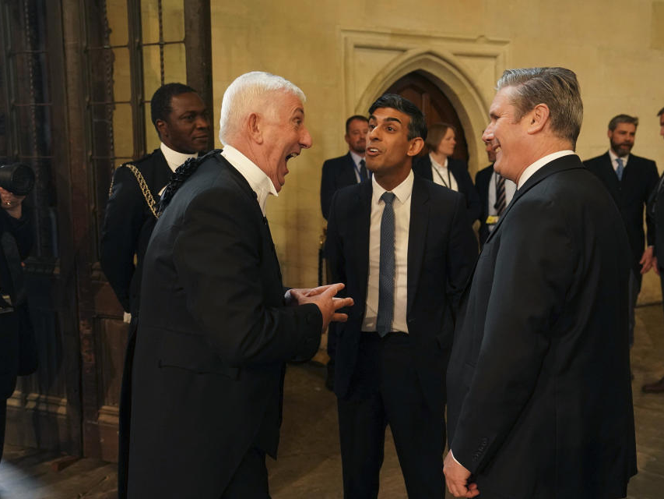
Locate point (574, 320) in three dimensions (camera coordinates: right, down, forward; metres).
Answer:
(0.56, 0.16, 1.72)

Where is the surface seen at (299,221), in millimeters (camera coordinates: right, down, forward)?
(-258, -219, 5933)

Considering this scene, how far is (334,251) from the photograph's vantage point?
9.48 ft

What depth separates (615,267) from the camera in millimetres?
1766

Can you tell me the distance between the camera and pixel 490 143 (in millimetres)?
1957

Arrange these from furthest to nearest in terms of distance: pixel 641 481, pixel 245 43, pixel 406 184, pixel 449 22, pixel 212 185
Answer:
pixel 449 22
pixel 245 43
pixel 641 481
pixel 406 184
pixel 212 185

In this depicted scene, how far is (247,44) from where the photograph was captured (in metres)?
5.46

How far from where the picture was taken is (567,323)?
1723 millimetres

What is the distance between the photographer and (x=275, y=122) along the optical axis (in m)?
1.95

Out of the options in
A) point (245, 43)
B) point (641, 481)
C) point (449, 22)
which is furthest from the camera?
point (449, 22)

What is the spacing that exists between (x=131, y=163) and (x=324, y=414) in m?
2.13

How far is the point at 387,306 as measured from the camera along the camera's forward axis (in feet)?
8.91

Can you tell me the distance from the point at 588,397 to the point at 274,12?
450cm

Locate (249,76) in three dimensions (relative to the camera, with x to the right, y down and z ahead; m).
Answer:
(-0.22, -0.45, 1.97)

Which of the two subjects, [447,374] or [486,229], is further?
[486,229]

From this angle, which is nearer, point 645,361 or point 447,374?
point 447,374

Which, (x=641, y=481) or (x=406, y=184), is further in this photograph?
(x=641, y=481)

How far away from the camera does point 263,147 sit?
1954 millimetres

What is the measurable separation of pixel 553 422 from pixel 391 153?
4.36ft

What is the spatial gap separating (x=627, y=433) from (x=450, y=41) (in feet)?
17.4

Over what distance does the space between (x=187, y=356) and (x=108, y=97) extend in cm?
231

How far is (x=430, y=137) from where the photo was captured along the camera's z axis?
582 centimetres

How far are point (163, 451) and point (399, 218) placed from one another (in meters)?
1.29
